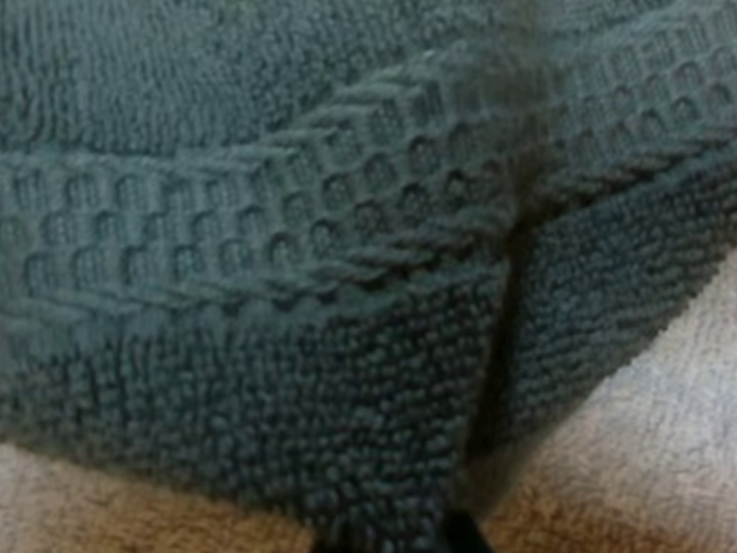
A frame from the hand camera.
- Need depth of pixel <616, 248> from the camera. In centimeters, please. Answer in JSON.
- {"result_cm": 12.9}
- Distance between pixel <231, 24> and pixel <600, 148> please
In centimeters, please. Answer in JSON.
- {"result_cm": 5.5}
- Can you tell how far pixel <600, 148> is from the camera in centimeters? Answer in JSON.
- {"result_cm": 12.9}
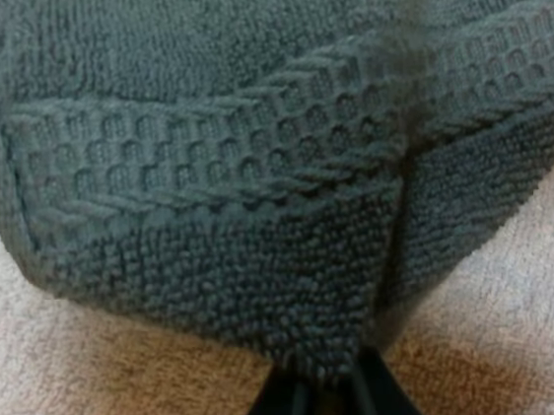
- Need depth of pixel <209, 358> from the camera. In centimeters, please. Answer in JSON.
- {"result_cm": 15.2}
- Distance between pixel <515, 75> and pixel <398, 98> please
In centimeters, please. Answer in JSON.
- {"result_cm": 3.0}
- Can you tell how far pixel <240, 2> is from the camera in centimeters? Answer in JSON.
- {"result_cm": 12.8}
